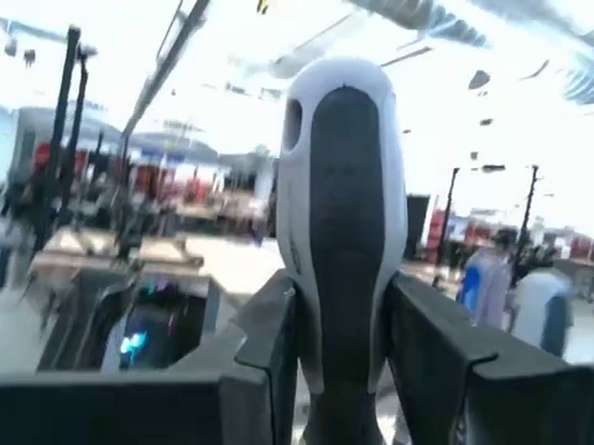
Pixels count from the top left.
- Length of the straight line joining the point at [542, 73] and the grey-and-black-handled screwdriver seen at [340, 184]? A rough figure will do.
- 4.1 meters.
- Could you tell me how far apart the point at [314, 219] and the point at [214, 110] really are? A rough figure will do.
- 5.6 meters.
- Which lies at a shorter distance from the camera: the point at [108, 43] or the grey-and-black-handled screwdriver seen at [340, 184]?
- The grey-and-black-handled screwdriver seen at [340, 184].
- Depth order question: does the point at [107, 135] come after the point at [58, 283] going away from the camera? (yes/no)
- Yes.
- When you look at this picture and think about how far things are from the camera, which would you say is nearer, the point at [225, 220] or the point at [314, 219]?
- The point at [314, 219].
